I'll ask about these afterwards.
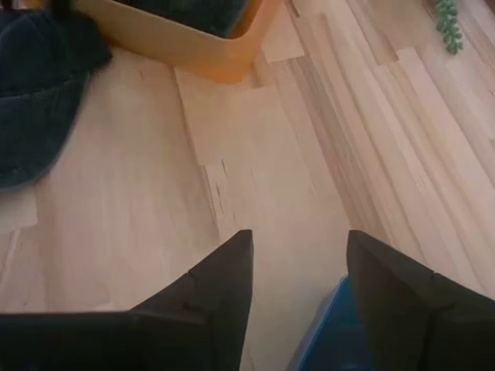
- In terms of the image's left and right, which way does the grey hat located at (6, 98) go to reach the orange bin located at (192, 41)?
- right
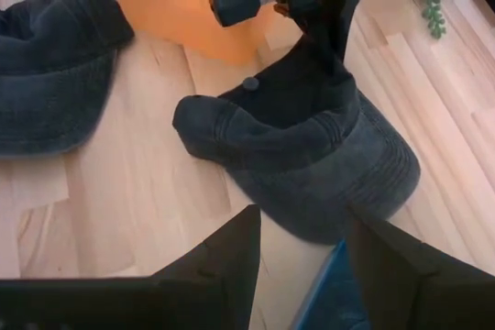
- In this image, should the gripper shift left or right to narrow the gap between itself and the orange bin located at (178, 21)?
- left
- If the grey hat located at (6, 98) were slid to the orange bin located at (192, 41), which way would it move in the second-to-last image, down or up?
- up
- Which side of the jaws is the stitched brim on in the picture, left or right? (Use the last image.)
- left
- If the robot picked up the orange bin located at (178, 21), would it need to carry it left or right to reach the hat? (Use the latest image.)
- left
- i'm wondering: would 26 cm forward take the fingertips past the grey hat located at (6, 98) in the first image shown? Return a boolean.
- true
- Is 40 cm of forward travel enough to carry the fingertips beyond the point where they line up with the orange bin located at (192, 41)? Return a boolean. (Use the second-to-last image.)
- true
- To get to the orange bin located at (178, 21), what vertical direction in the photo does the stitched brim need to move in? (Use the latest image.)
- up
